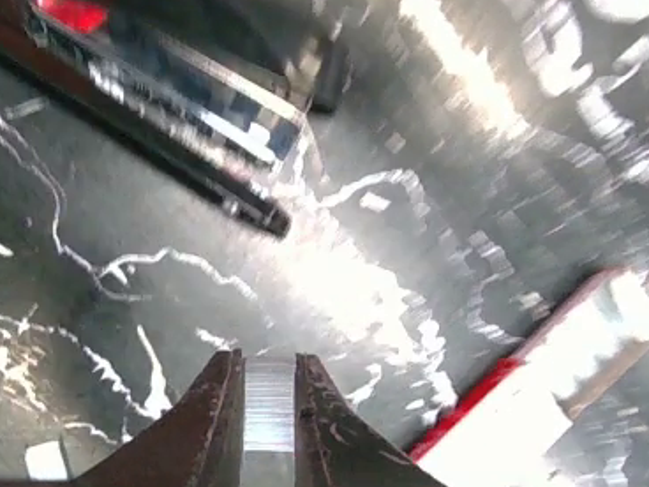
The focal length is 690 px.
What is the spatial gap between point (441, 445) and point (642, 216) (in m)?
0.138

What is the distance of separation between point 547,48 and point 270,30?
0.420ft

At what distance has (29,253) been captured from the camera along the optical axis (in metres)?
0.233

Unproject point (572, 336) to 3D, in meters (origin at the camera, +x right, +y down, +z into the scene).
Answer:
(0.107, 0.041, 0.305)

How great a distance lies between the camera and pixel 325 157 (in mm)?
266

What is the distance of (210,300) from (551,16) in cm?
18.0

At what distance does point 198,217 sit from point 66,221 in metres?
0.047

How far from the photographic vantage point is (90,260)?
0.240 metres

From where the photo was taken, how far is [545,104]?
0.296 meters

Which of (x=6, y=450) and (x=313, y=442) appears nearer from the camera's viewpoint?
(x=313, y=442)

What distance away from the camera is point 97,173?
0.782 ft

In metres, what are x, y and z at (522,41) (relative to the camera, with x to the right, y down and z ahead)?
(0.080, -0.082, 0.289)

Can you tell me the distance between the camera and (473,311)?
29.4 centimetres

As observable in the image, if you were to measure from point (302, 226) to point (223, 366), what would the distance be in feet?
0.449

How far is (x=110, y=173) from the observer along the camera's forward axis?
0.787ft

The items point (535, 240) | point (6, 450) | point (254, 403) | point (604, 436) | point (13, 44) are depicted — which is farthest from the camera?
point (604, 436)

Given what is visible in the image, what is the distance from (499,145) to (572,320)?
8.2cm

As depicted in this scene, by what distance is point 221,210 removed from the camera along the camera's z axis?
0.255 metres

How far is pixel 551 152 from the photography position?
0.980 feet

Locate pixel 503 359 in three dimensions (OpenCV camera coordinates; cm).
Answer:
(7.7, 5.0, 30.1)

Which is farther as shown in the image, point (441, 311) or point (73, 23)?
point (441, 311)

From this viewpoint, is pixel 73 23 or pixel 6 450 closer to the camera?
pixel 73 23

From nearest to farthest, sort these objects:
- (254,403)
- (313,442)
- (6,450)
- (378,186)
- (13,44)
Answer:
(313,442), (254,403), (13,44), (6,450), (378,186)
